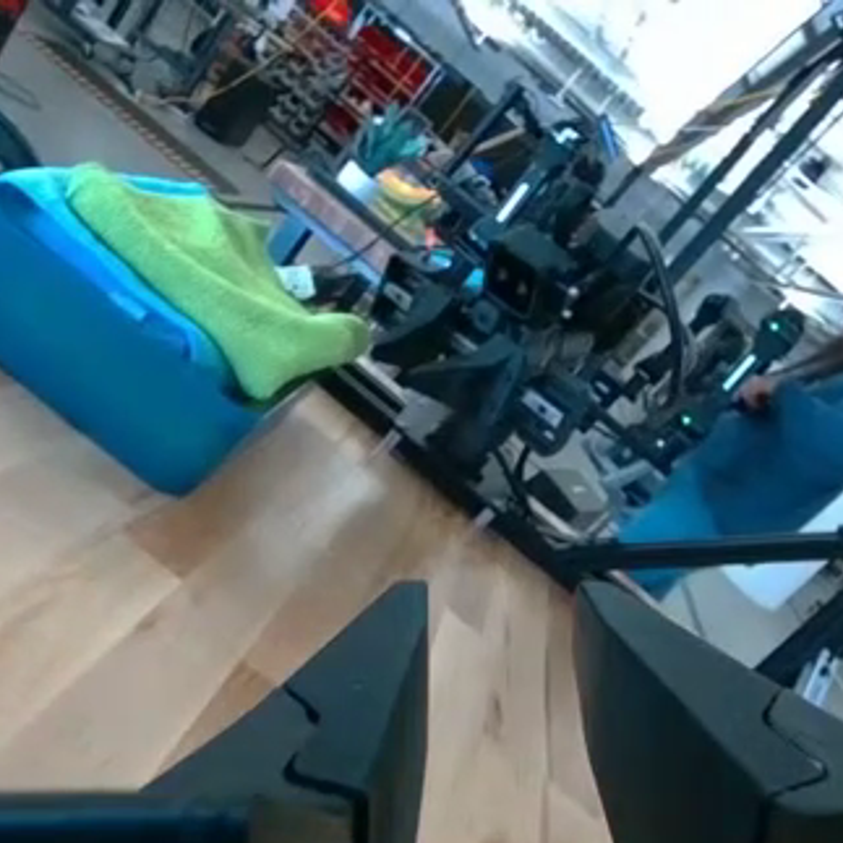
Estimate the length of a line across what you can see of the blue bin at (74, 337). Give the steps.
Actual size ≈ 7.1 cm
Opposite edges: (44, 400), (126, 295)
Size in pixels = √((126 − 44)² + (400 − 295)²) = 133 px
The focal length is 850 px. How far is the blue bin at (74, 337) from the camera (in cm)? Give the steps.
Depth = focal length × actual size ÷ size in pixels = 850 × 7.1 ÷ 133 = 45.4 cm
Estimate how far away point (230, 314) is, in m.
0.448
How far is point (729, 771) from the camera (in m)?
0.064
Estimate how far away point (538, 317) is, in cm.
61.8
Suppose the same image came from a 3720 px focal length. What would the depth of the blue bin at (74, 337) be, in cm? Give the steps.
Depth = focal length × actual size ÷ size in pixels = 3720 × 7.1 ÷ 133 = 198.6 cm
